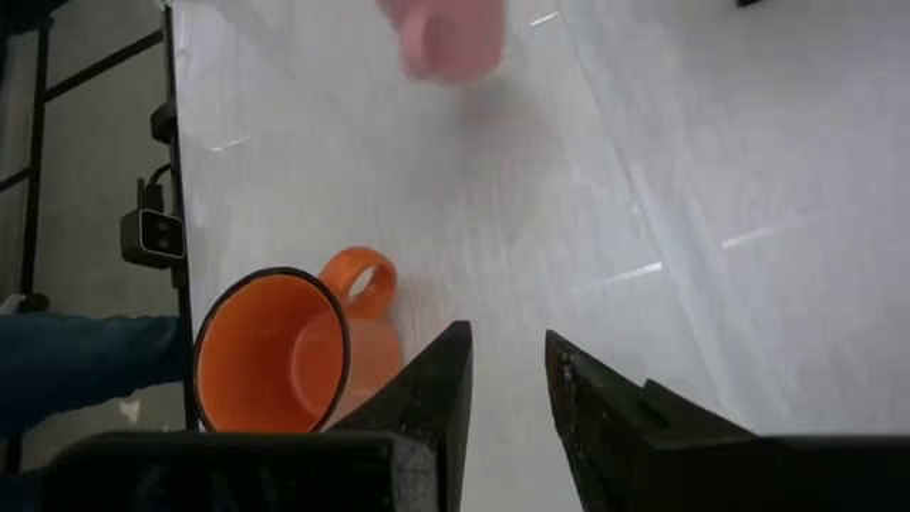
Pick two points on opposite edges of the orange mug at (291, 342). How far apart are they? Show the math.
True span ~ 12.8 cm
Opposite edges: (197, 349), (395, 335)
Span in the image = sqrt((395 - 197)**2 + (349 - 335)**2) = 198 px
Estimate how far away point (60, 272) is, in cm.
181.2
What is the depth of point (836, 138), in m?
0.292
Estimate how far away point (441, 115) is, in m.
0.390
